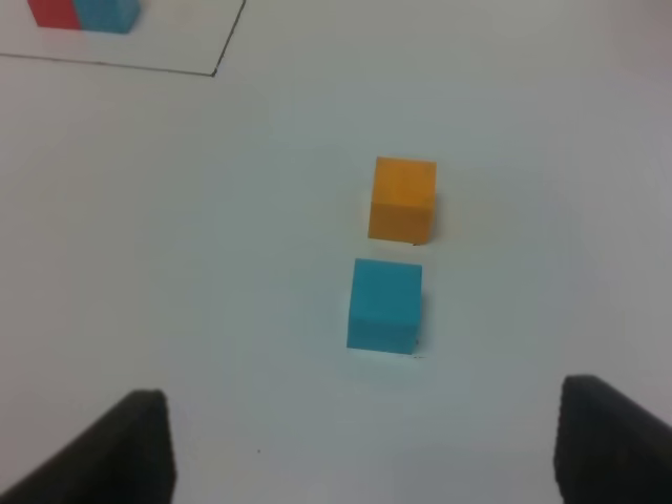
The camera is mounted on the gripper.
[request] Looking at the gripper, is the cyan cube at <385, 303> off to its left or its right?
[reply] Right!
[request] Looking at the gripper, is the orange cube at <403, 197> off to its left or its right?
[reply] Right!
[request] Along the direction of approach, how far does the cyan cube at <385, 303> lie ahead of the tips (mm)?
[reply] The cyan cube at <385, 303>: 226 millimeters.
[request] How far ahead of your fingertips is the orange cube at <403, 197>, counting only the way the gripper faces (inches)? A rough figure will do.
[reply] 12 inches more.
